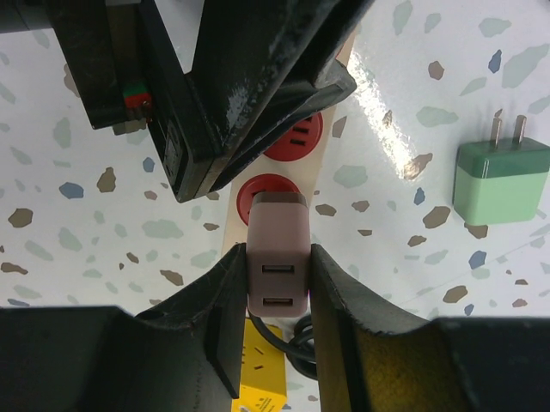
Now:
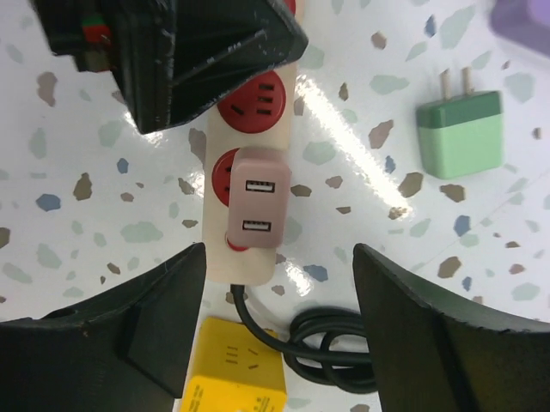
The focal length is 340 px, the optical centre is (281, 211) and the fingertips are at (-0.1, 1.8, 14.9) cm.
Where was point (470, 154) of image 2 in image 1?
[504, 206]
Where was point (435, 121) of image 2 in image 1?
[477, 170]
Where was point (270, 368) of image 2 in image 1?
[273, 369]
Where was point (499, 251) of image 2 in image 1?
[507, 286]
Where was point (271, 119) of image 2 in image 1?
[304, 150]
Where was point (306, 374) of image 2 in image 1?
[305, 372]
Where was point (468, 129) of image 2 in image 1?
[509, 181]
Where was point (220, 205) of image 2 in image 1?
[242, 223]
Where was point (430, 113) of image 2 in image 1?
[474, 161]
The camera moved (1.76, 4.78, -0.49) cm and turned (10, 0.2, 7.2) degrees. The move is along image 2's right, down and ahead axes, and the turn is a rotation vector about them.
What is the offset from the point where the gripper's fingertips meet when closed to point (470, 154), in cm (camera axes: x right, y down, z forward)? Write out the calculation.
Match in image 1: (504, 206)
Lens distortion: small
With the camera's turn undone = (504, 206) rotated by (-10, -0.2, -7.2) degrees = (505, 237)
Parallax in y = 237 - 154 = 83 px
Pixels from centre = 237 - 211 = 26 px
Depth = (focal length * move down - pixels from centre * move ahead) / parallax = (340 * 4.78 - 26 * (-0.49)) / 83 = (1625.2 - (-12.74)) / 83 = 1637.94 / 83 = 19.7 cm
Right of the camera = (x - centre x) * depth / focal length = (470 - 281) * 19.7 / 340 = 11.0 cm
Down from the camera = (y - centre y) * depth / focal length = (154 - 211) * 19.7 / 340 = -3.3 cm
Offset = (right, down, depth) - fingertips = (11.0, -3.3, 19.7) - (-0.1, 1.8, 14.9) = (11.1, -5.1, 4.8) cm
Is that point where the fingertips would close? no
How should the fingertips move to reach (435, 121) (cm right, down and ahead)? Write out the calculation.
Match in image 1: (477, 170)
Lens distortion: small
With the camera's turn undone = (477, 170) rotated by (-10, -0.2, -7.2) degrees = (470, 206)
Parallax in y = 206 - 121 = 85 px
Pixels from centre = 206 - 211 = -5 px
Depth = (focal length * move down - pixels from centre * move ahead) / parallax = (340 * 4.78 - (-5) * (-0.49)) / 85 = (1625.2 - 2.45) / 85 = 1622.75 / 85 = 19.1 cm
Right of the camera = (x - centre x) * depth / focal length = (435 - 281) * 19.1 / 340 = 8.7 cm
Down from the camera = (y - centre y) * depth / focal length = (121 - 211) * 19.1 / 340 = -5.1 cm
Offset = (right, down, depth) - fingertips = (8.7, -5.1, 19.1) - (-0.1, 1.8, 14.9) = (8.8, -6.9, 4.2) cm
Is that point where the fingertips would close? no
